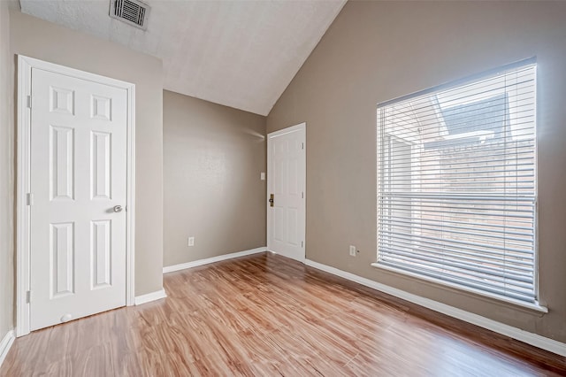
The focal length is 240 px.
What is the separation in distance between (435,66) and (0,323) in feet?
13.2

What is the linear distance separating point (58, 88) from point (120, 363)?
2.21m

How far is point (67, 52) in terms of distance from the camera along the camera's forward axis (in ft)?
6.84

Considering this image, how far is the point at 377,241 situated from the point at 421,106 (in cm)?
151

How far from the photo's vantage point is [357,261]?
9.70 ft

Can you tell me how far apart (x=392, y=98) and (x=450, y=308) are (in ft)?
6.97

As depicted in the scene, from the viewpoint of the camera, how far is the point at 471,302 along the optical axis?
205 centimetres

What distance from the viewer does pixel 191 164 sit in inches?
139

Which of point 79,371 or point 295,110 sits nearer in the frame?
point 79,371

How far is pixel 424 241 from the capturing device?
2410 mm

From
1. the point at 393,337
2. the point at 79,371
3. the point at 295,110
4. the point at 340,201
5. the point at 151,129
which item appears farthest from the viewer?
the point at 295,110

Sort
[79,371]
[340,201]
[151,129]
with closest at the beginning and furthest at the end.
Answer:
1. [79,371]
2. [151,129]
3. [340,201]

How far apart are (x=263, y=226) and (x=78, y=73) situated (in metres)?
3.18

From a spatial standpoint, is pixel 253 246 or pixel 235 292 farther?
pixel 253 246

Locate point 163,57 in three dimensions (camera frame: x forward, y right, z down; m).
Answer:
(2.89, -1.44, -1.57)

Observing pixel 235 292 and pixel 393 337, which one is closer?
pixel 393 337

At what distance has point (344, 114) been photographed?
310cm

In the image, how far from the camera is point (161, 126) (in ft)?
8.45

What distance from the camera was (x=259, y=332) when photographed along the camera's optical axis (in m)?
1.94

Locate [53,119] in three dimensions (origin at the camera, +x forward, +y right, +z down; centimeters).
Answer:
(202, -192, -58)

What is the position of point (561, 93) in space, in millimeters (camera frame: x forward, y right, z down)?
(1684, 1943, -664)

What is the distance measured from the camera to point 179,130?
3.42 m

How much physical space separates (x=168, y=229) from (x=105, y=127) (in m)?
1.56
